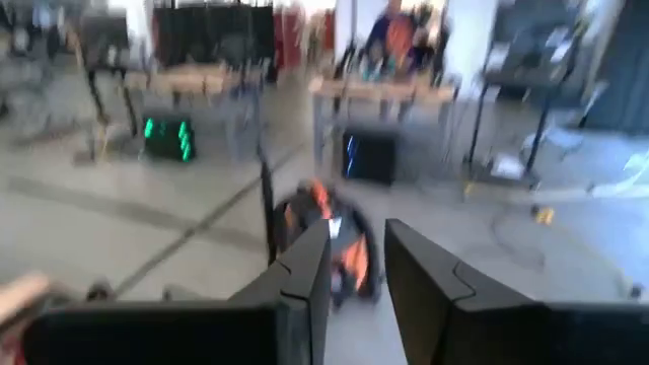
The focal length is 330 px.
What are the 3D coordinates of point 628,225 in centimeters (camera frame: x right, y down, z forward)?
(217.1, 32.6, 231.6)

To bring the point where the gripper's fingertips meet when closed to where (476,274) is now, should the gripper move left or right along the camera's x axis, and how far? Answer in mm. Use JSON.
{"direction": "right", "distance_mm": 22}

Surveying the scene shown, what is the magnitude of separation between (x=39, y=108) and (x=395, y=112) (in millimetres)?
4511

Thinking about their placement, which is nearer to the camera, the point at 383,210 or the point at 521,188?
the point at 383,210

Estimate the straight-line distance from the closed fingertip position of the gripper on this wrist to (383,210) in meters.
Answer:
2.444

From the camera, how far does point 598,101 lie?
11.568 ft

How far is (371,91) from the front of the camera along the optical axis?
2.681 m

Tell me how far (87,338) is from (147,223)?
8.462ft

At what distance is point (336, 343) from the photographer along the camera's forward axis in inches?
58.91

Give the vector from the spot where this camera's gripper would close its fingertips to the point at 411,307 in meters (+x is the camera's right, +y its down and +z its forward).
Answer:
(0.011, 0.013, -0.029)

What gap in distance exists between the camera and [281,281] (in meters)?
0.066

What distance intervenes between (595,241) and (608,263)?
21.1cm

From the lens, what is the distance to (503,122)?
163.60 inches

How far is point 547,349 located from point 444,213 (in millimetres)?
2589

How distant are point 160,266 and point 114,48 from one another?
2.590m

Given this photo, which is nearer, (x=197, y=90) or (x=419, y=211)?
(x=419, y=211)

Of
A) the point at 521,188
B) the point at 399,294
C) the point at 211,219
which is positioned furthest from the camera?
the point at 521,188

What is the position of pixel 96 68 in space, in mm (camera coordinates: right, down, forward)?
(-2355, -1161, 3394)

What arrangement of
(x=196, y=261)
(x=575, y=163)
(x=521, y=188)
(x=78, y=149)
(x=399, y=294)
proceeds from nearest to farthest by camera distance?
(x=399, y=294), (x=196, y=261), (x=521, y=188), (x=575, y=163), (x=78, y=149)

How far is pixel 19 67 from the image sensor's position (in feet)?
13.299

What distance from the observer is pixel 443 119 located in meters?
2.743

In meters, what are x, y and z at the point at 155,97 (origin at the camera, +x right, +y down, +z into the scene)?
(-1.801, -0.884, 3.524)

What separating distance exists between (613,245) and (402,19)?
7.216 feet

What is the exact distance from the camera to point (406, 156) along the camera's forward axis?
3.018 meters

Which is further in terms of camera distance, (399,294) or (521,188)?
(521,188)

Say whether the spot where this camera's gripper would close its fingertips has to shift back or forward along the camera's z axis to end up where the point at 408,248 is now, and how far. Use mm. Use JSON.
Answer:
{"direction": "back", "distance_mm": 26}

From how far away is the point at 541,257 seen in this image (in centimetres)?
202.8
